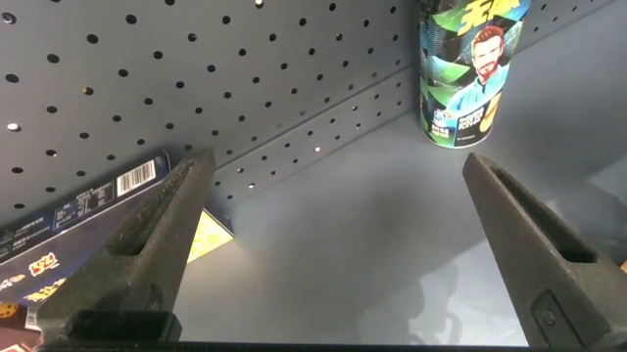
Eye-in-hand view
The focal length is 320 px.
Please tell me the depth of pixel (346, 172) as seen from the camera. Measure in mm. Answer: Maybe 322 mm.
Need depth of pixel (527, 315) from the camera. Measure in mm. Answer: I'd say 87 mm.
Tell me how much more distant pixel (387, 253) is than pixel (553, 244). Measure in mm. Answer: Around 183 mm, I think.
how far is pixel (346, 172) from pixel (387, 253) in real life
Measure in mm. Answer: Somewhere around 93 mm.
